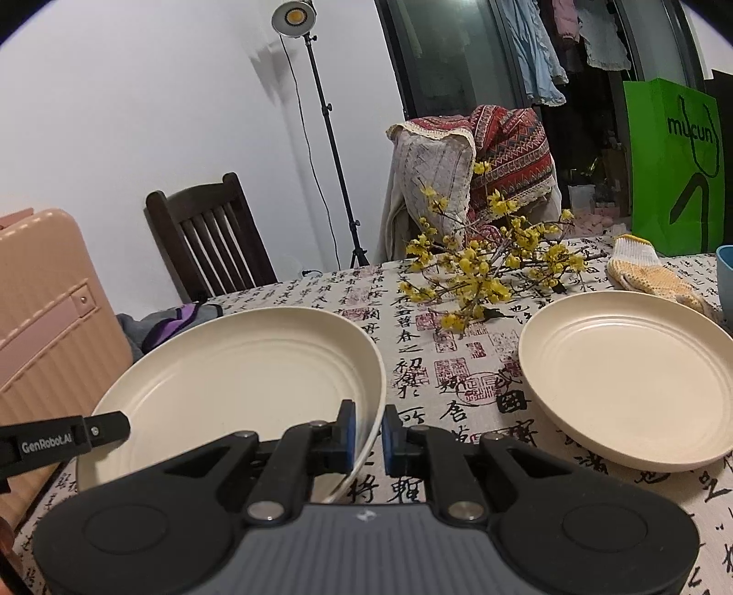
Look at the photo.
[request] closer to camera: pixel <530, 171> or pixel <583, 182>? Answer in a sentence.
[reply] Of pixel <530, 171> and pixel <583, 182>, the lower depth value goes to pixel <530, 171>.
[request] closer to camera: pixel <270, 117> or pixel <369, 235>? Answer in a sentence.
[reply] Of pixel <270, 117> and pixel <369, 235>, the lower depth value goes to pixel <270, 117>.
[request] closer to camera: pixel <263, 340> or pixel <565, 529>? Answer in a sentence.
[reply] Of pixel <263, 340> and pixel <565, 529>, the lower depth value goes to pixel <565, 529>.
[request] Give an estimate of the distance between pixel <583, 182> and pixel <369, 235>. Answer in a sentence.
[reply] In the real scene, pixel <583, 182> and pixel <369, 235> are separated by 287cm, point to point.
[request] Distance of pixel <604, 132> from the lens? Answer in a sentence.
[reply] The distance between the camera and pixel <604, 132> comes out to 260cm.
